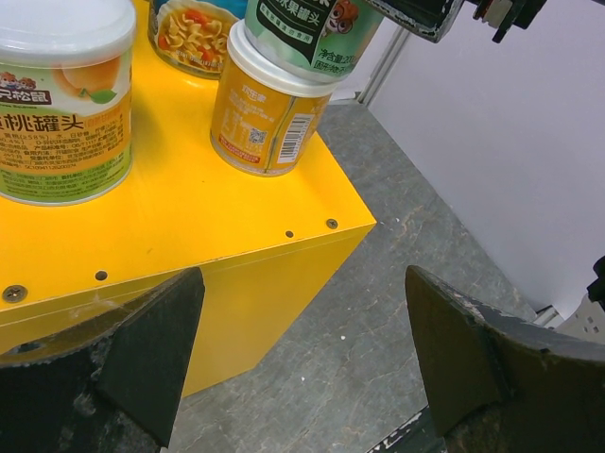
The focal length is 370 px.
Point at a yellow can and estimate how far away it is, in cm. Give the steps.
Position in the image: (267, 109)
Opposite edges: (219, 83), (311, 134)
Span in pixels = sqrt((311 - 219)**2 + (134 - 83)**2) = 105 px
Physical span ~ 6.1 cm
Distance from the camera = focal length * physical span / span in pixels = 370 * 6.1 / 105 = 21.5 cm
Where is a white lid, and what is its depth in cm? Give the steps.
Position in the image: (247, 57)
Opposite edges: (229, 36), (319, 96)
Span in pixels = sqrt((319 - 229)**2 + (96 - 36)**2) = 108 px
Physical span ~ 5.7 cm
Distance from the camera = focal length * physical span / span in pixels = 370 * 5.7 / 108 = 19.5 cm
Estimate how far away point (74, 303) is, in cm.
16.3
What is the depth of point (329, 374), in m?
0.545
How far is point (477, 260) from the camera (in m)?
0.830
